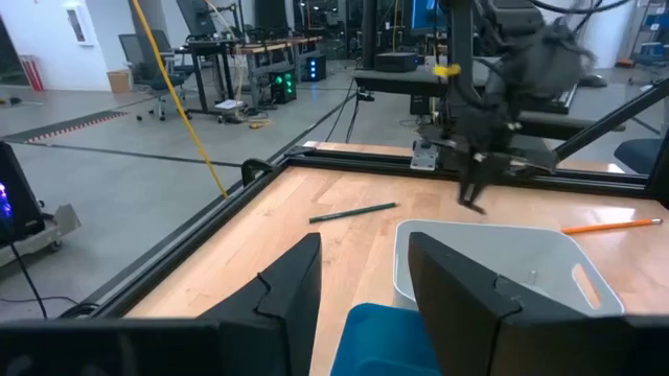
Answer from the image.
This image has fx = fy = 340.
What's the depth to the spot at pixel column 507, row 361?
It's about 5.7 cm away.

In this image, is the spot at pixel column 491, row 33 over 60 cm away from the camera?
no

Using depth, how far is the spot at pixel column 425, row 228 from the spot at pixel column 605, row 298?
Roughly 18.2 cm.

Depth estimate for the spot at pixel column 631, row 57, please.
Estimated at 459.2 cm.

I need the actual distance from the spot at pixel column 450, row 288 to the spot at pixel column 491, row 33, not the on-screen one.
About 46.9 cm, straight-line.

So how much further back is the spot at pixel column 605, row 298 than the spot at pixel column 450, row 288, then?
Something like 22.4 cm.

